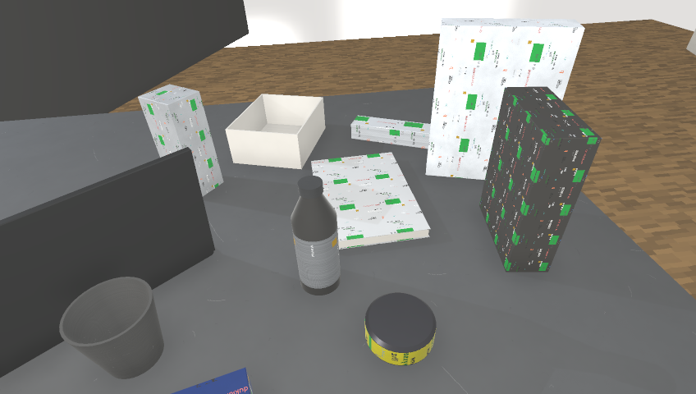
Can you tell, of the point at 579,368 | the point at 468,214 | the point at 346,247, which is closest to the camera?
the point at 579,368

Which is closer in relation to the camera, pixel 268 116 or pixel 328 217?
pixel 328 217

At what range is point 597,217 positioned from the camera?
653 mm

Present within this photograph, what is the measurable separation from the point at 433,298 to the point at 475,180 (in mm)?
309

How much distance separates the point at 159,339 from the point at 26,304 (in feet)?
0.474

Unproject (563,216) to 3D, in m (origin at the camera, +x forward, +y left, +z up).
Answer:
(0.496, -0.277, -0.025)

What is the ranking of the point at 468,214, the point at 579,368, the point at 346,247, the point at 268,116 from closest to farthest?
1. the point at 579,368
2. the point at 346,247
3. the point at 468,214
4. the point at 268,116

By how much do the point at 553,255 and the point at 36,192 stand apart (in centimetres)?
93.7

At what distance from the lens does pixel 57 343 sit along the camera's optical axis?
0.485 meters

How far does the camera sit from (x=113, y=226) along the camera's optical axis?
0.453 meters

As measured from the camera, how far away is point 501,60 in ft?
2.024

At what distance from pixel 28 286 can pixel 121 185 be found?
144mm

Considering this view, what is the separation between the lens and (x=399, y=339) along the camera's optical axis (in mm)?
440

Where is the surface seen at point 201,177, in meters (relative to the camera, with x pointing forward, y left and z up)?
(0.720, 0.273, 0.036)

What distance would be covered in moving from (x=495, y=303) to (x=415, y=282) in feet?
0.355

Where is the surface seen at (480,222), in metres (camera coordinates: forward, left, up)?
(0.651, -0.223, -0.044)

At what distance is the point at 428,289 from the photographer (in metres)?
0.541

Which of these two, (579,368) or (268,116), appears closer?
(579,368)

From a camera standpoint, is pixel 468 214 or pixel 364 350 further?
pixel 468 214

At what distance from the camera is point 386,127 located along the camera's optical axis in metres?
0.862

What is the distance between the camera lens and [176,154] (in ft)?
1.522

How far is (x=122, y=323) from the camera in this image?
0.481 metres

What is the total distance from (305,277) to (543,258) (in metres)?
0.333
